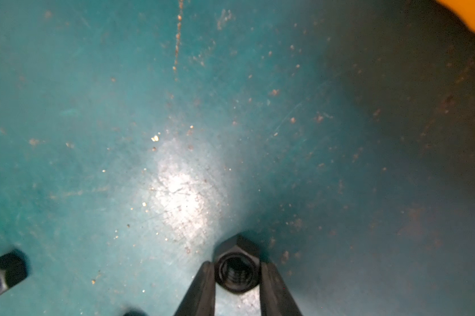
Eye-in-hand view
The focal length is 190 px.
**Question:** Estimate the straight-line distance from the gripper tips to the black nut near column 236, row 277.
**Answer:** 0.2 in

